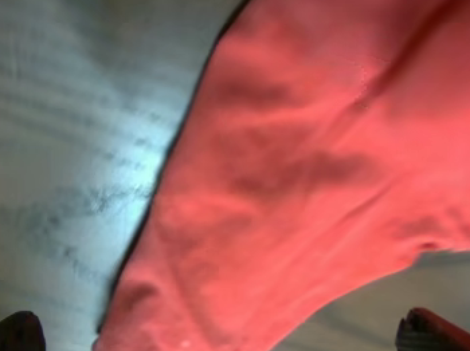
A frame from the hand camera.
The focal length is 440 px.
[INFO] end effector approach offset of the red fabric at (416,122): 7.3 cm
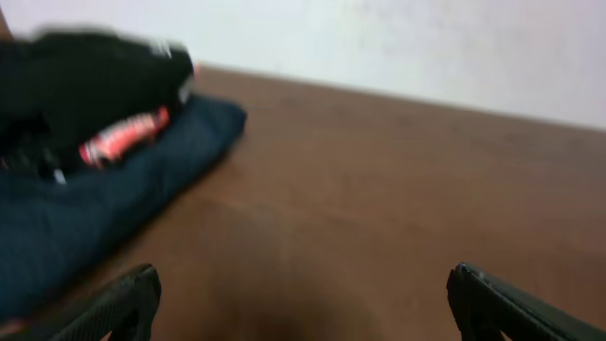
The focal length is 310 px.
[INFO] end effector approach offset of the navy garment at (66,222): 9.0 cm
